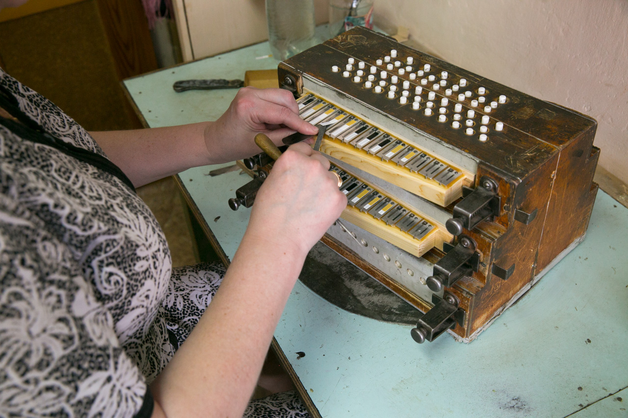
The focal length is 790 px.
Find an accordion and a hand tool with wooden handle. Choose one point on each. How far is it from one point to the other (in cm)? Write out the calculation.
Accordion: pixel (444, 178), depth ~ 84.2 cm
Hand tool with wooden handle: pixel (277, 153), depth ~ 88.1 cm
Offset in the image plane ~ 18.2 cm
Depth offset = 88.1 - 84.2 = 3.9 cm
Straight-line distance = sqrt(offset in the image plane**2 + depth offset**2) = sqrt(18.2**2 + 3.9**2) = 18.6 cm
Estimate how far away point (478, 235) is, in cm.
84.3
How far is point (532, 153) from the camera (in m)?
0.825
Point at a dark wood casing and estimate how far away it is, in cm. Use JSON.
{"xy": [509, 158], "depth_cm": 82.1}
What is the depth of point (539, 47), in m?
1.179
